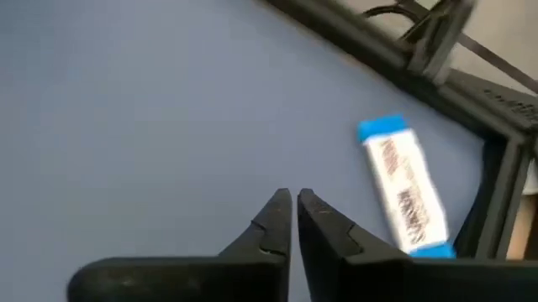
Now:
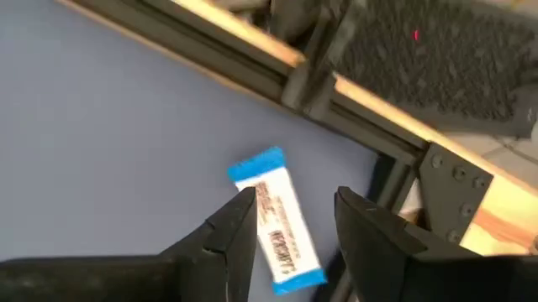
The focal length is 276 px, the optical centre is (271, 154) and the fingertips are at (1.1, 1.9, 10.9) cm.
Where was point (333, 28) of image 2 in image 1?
[447, 21]
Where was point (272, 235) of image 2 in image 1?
[400, 196]
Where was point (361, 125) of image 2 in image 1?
[472, 102]
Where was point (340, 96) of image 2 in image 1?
[455, 72]
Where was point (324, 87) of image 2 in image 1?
[445, 57]
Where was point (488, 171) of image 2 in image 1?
out of view
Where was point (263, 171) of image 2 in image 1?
[391, 130]
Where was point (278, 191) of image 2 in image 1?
[405, 151]
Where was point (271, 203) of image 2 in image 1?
[399, 162]
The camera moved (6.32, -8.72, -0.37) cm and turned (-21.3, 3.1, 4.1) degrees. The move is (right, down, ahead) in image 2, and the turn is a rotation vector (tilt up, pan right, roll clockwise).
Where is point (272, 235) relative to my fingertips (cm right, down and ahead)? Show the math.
In image 1: (400, 196)
Lens distortion: small
Without the rotation = (400, 196) rotated by (21.3, -3.1, -4.1) degrees = (383, 83)
Shift in y = 83 − 235 = -152 px
Pixels from centre = 83 − 154 = -71 px
Depth = (focal length × move down − pixels from centre × move ahead) / shift = (276 × (-8.72) − (-71) × (-0.37)) / (-152) = (-2406.72 − 26.27) / (-152) = -2432.99 / (-152) = 16.0 cm
Right of the camera = (x − centre x) × depth / focal length = (272 − 271) × 16.0 / 276 = 0.1 cm
Down from the camera = (y − centre y) × depth / focal length = (235 − 154) × 16.0 / 276 = 4.7 cm
From the fingertips = (right, down, depth) − fingertips = (0.1, 4.7, 16.0) − (1.1, 1.9, 10.9) = (-1.0, 2.8, 5.1) cm
Is that point where the fingertips would close? no
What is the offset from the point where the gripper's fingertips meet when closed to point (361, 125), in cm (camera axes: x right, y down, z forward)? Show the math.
In image 1: (472, 102)
Lens distortion: small
Without the rotation = (472, 102) rotated by (21.3, -3.1, -4.1) degrees = (472, -30)
Shift in y = -30 − 125 = -155 px
Pixels from centre = -30 − 154 = -184 px
Depth = (focal length × move down − pixels from centre × move ahead) / shift = (276 × (-8.72) − (-184) × (-0.37)) / (-155) = (-2406.72 − 68.08) / (-155) = -2474.8 / (-155) = 16.0 cm
Right of the camera = (x − centre x) × depth / focal length = (361 − 271) × 16.0 / 276 = 5.2 cm
Down from the camera = (y − centre y) × depth / focal length = (125 − 154) × 16.0 / 276 = -1.7 cm
From the fingertips = (right, down, depth) − fingertips = (5.2, -1.7, 16.0) − (1.1, 1.9, 10.9) = (4.1, -3.6, 5.1) cm
Is that point where the fingertips would close? no
